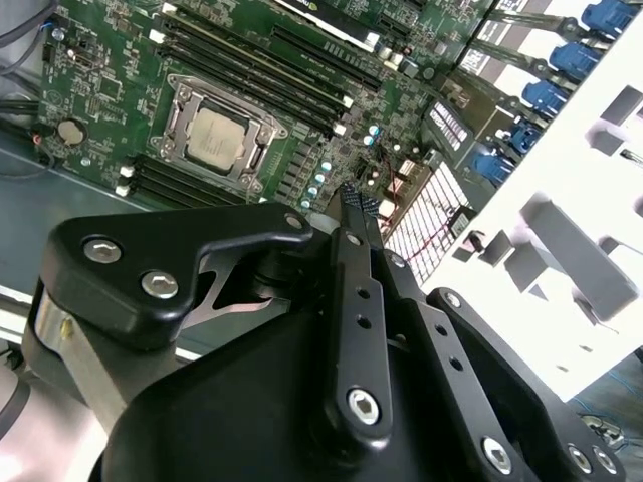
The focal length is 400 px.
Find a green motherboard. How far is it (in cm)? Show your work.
Pixel: (182, 102)
Endpoints: (41, 105), (426, 105)
Size in the image = 426 - 41 = 385 px
Real size ≈ 31.2 cm
Distance = focal length · real size / size in the image = 400 · 31.2 / 385 = 32.4 cm
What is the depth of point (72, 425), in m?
0.37
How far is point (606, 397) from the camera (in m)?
1.79
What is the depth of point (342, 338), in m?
0.07
